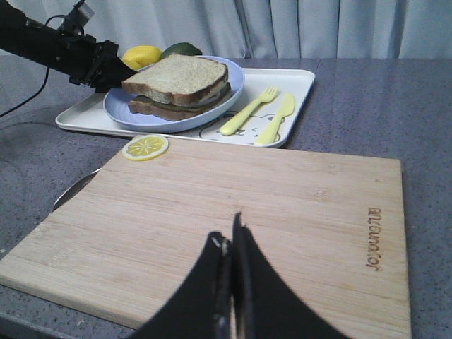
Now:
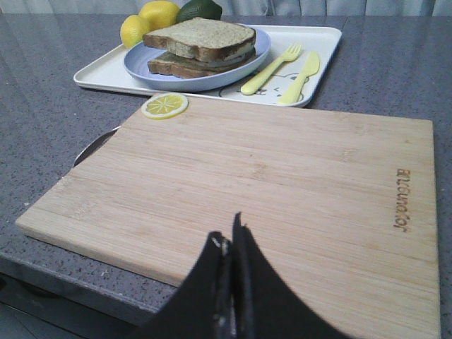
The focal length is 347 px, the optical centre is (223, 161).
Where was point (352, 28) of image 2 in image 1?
[325, 70]
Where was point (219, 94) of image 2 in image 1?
[200, 134]
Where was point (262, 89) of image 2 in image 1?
[240, 129]
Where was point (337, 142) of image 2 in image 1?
[311, 181]
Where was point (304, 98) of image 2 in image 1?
[280, 138]
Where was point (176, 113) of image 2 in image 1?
[156, 154]
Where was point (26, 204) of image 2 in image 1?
[2, 251]
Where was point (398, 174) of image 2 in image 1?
[369, 212]
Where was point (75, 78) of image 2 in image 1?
[57, 120]
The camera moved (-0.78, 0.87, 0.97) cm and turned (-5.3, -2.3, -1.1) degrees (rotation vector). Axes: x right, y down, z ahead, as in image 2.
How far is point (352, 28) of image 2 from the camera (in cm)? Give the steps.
Match in image 1: (325, 70)
Lens distortion: small
With the camera's turn undone = (325, 70) rotated by (5.3, 2.3, 1.1) degrees = (346, 36)
Parallax in y = 36 - 28 = 8 px, too small to triangulate
Depth ≈ 61.9 cm
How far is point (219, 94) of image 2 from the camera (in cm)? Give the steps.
Match in image 1: (200, 134)
Lens distortion: small
With the camera's turn undone = (200, 134) rotated by (5.3, 2.3, 1.1) degrees = (215, 101)
Parallax in y = 101 - 94 = 7 px, too small to triangulate
Depth ≈ 48.0 cm
